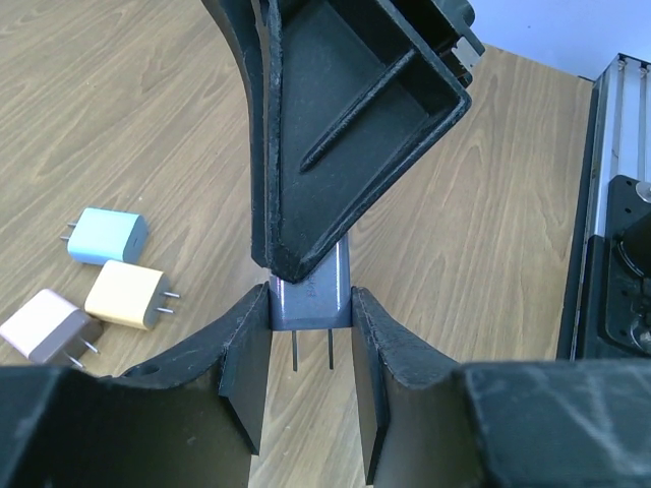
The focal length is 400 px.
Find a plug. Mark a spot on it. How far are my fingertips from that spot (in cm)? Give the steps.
Where the fingertips would meet: pixel (312, 293), depth ≈ 14.9 cm
Plug: pixel (105, 234), depth ≈ 29.9 cm
Ahead = object depth − fingertip depth = 29.9 − 14.9 = 15.0 cm
Right of the fingertips ≈ -16.3 cm
Down from the fingertips ≈ -2.8 cm
Total distance = √(ahead² + right² + down²) = √(15.0² + (-16.3)² + (-2.8)²) = 22.3 cm
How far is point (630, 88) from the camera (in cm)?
51.0
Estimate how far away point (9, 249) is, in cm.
31.3
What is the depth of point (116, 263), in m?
0.29
